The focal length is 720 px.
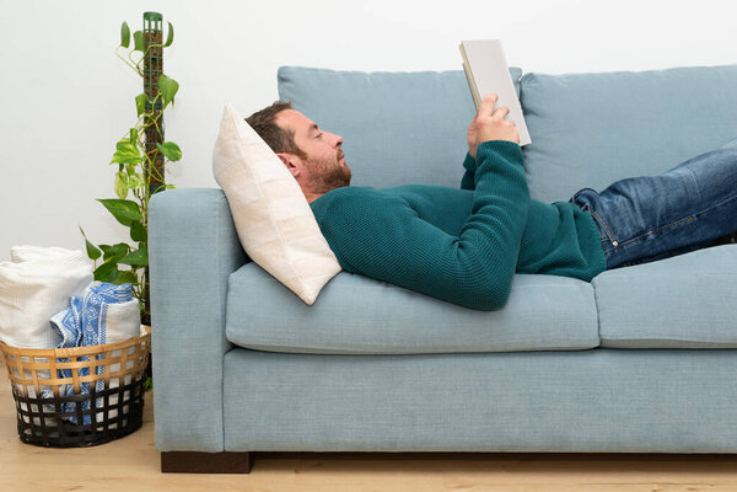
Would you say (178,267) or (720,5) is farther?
(720,5)

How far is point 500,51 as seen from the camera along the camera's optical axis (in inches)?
66.8

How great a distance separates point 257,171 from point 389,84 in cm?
77

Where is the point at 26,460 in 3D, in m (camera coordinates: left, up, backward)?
(0.77, -0.48, -1.61)

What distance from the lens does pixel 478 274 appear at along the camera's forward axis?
137 centimetres

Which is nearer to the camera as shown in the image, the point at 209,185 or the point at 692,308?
the point at 692,308

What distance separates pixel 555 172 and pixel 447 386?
0.86 m

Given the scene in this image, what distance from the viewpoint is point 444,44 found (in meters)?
2.56

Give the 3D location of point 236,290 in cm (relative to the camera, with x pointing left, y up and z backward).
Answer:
(27, -9, -148)

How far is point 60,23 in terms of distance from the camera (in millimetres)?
2586

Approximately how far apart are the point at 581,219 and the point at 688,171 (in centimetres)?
28

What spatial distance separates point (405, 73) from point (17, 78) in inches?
57.5

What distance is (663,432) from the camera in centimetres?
145

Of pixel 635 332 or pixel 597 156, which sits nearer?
pixel 635 332

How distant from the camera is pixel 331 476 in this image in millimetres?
1507

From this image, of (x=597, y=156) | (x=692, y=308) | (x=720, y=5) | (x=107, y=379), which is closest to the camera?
(x=692, y=308)

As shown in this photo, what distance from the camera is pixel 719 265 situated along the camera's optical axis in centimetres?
148

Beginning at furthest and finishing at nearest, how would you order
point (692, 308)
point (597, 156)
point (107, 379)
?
point (597, 156) → point (107, 379) → point (692, 308)

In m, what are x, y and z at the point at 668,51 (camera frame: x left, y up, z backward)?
(-1.06, 0.69, -2.53)

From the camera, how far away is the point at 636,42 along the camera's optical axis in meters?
2.53

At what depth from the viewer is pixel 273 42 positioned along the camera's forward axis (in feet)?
8.45

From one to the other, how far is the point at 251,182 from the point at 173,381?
17.4 inches

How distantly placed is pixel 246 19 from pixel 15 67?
86 centimetres
